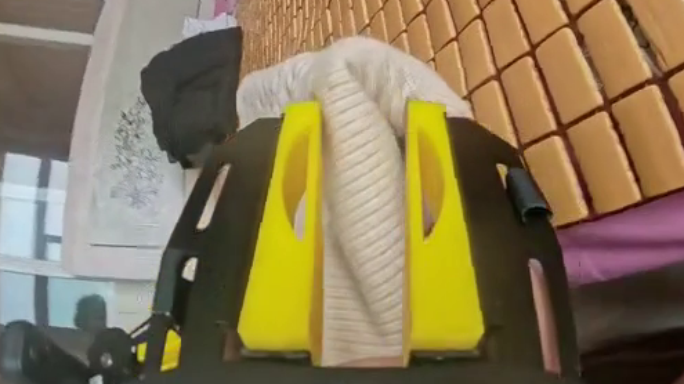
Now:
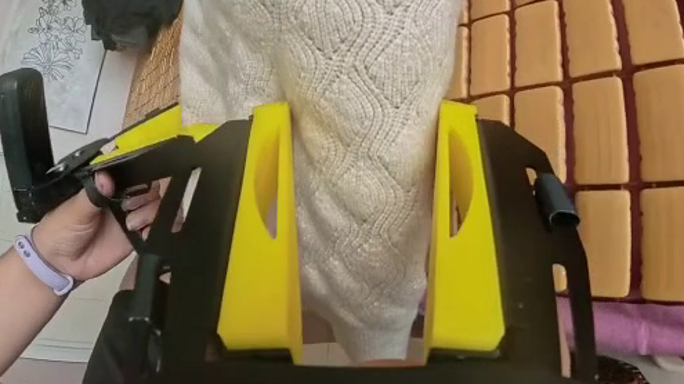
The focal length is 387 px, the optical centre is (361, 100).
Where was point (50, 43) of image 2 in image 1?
[133, 174]
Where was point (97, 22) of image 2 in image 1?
[171, 147]
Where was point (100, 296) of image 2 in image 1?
out of view
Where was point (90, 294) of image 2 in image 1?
out of view
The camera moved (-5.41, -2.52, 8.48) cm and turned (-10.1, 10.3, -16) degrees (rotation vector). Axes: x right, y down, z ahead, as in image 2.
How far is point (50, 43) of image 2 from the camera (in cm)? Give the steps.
Match in image 1: (133, 174)
Lens distortion: too large to triangulate
Depth by eye ≈ 101.5 cm
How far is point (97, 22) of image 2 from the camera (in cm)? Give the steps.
Match in image 1: (171, 147)
Lens distortion: too large to triangulate
Depth by eye ≈ 87.5 cm
